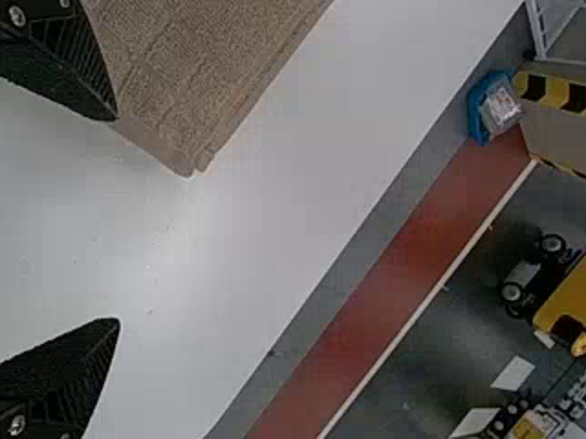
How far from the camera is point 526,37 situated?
1.89 metres

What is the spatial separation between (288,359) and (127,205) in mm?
1923

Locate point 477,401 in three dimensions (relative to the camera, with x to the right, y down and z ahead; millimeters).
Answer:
(2458, 2443, 5410)

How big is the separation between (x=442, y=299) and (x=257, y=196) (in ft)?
9.43

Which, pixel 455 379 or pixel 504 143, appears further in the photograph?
pixel 455 379

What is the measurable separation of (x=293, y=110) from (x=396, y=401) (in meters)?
3.61

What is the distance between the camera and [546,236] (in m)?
3.50

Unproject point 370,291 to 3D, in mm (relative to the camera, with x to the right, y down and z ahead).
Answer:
(423, 397, 2200)

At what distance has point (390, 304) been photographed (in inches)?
96.00

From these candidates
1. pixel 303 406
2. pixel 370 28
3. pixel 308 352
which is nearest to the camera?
pixel 370 28

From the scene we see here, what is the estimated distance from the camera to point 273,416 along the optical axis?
2236 mm

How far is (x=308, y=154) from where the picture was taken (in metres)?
0.32

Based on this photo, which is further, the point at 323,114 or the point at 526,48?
the point at 526,48

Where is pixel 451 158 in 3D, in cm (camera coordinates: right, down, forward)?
(79.5, -30.9, 203.4)

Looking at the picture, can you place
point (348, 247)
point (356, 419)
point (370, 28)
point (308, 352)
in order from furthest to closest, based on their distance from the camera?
1. point (356, 419)
2. point (308, 352)
3. point (348, 247)
4. point (370, 28)

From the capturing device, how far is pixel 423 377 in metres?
3.52

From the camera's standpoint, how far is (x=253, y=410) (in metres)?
2.07

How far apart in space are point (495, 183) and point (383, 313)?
1055 millimetres

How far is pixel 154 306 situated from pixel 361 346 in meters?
2.35

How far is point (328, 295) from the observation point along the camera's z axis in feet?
6.42

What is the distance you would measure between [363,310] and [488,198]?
3.561 ft

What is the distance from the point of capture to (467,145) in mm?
2066

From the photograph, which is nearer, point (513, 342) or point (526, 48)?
point (526, 48)
